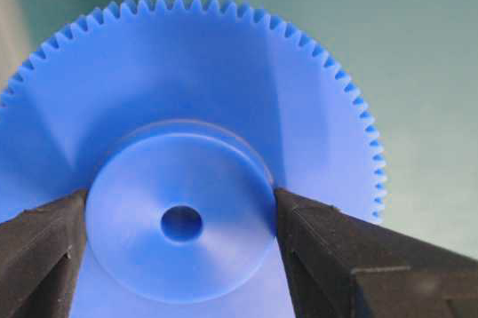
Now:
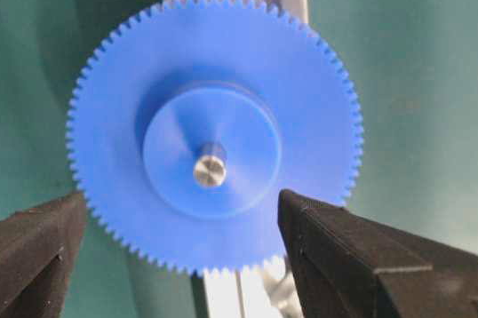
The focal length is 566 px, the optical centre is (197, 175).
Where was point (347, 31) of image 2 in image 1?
out of view
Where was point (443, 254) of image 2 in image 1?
on the gripper
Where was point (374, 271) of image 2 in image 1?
on the gripper
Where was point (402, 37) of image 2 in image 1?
out of view
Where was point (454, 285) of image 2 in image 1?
on the gripper
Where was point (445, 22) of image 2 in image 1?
out of view
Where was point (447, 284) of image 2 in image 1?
on the gripper
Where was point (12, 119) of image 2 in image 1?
out of view
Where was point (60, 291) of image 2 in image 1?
on the gripper
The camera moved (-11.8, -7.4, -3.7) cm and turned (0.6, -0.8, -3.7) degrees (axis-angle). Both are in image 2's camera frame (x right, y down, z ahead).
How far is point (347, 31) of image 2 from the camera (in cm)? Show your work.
Match in image 1: out of view, so can't triangulate
Estimated depth ≈ 25.8 cm
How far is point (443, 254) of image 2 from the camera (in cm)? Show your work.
Match in image 1: it moves with the camera, so can't triangulate
Estimated depth ≈ 10.4 cm
